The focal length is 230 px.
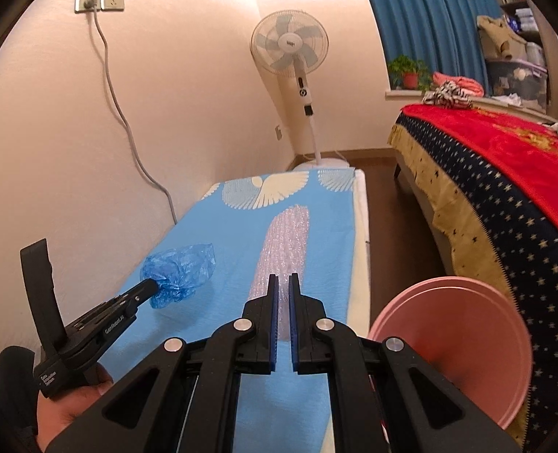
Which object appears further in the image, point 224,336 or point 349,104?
point 349,104

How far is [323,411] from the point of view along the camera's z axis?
15.0 centimetres

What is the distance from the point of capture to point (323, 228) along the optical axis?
40.1 cm

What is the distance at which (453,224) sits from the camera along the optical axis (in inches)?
16.07

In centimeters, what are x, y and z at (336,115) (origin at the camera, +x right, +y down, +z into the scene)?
(39.8, -77.6, 140.1)

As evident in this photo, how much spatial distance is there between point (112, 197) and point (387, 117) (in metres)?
1.622

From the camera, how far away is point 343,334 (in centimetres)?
6.9

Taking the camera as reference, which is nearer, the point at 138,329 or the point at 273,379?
the point at 273,379

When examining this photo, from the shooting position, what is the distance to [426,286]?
0.253 metres

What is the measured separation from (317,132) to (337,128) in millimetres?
145

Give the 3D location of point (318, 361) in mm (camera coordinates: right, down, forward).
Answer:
(13, 44, 62)

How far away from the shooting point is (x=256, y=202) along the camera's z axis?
0.563 m

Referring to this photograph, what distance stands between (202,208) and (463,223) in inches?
25.76

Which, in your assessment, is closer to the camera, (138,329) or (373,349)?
(373,349)

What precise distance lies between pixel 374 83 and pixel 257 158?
989mm

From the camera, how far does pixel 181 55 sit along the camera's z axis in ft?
1.688

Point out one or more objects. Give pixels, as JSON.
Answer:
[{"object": "pink bucket", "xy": [465, 335]}]

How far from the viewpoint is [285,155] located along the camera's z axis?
1.479 meters
